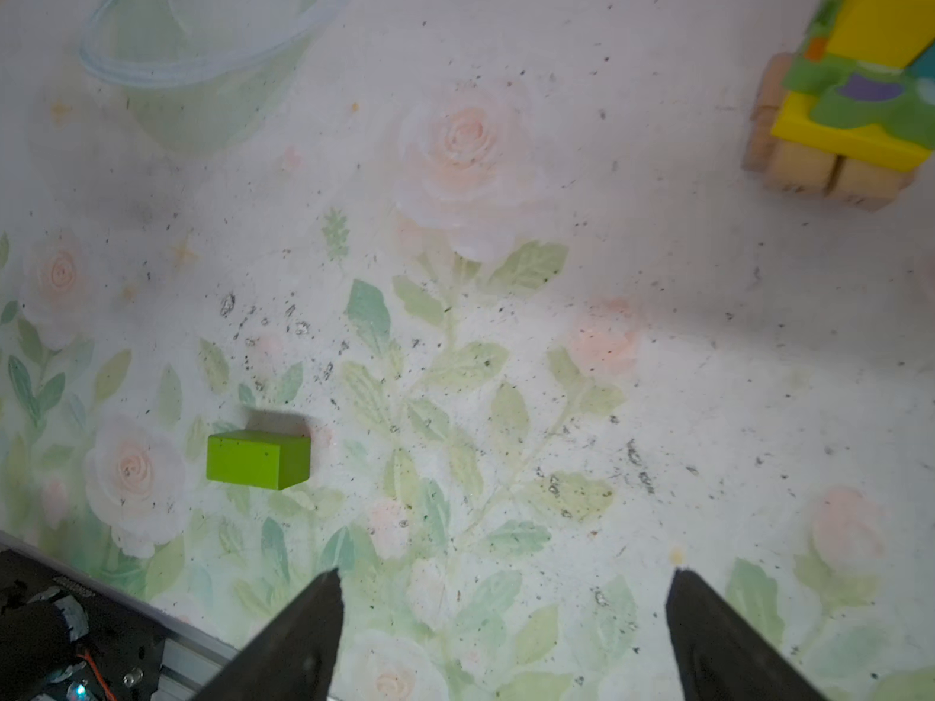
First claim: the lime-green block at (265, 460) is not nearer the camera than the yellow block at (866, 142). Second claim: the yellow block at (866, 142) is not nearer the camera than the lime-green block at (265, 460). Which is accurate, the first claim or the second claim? the first claim
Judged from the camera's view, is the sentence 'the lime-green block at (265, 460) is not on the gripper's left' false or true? false
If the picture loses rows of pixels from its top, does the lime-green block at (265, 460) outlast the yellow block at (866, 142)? yes
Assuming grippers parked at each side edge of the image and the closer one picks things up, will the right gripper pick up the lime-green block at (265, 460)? no
